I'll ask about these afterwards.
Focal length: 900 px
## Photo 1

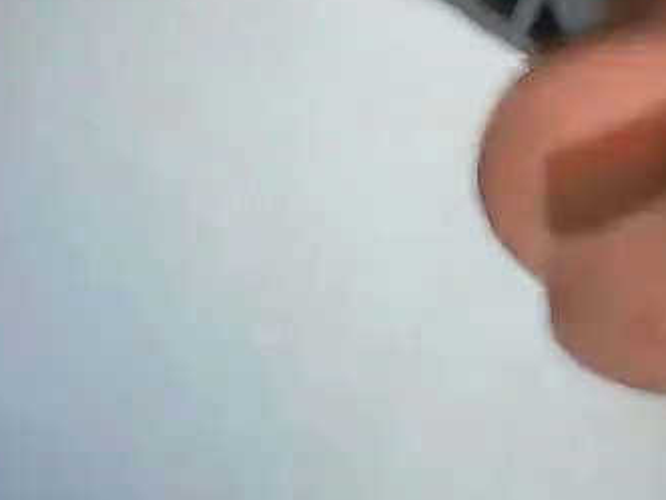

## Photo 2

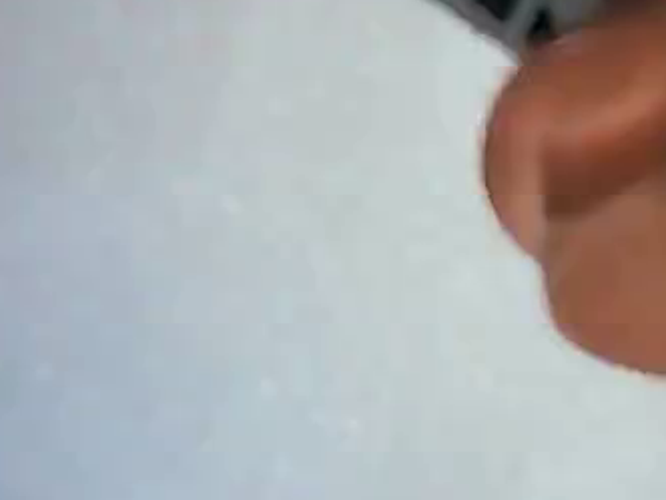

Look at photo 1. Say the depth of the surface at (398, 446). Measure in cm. about 18.2 centimeters
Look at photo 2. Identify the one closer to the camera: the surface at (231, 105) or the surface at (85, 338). the surface at (231, 105)
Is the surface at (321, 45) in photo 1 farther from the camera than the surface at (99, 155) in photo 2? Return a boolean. false
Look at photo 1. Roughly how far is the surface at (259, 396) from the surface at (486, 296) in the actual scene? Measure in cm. about 5.1 centimeters
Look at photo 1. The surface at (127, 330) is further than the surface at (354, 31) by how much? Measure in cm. about 3.6 centimeters
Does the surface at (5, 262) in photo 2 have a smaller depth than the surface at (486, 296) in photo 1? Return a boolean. false
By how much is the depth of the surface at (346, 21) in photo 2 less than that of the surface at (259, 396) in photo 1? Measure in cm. 3.3 centimeters
